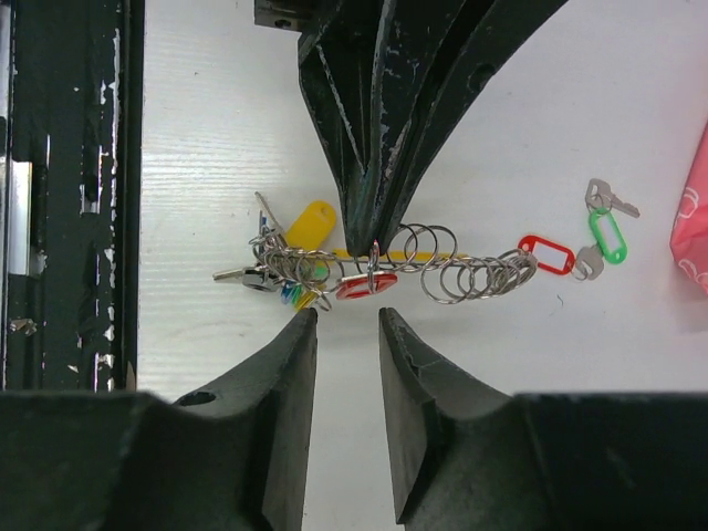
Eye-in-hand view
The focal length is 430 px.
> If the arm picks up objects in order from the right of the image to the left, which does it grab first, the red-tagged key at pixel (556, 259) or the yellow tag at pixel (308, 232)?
the red-tagged key
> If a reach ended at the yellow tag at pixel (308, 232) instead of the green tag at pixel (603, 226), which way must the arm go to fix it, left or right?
right
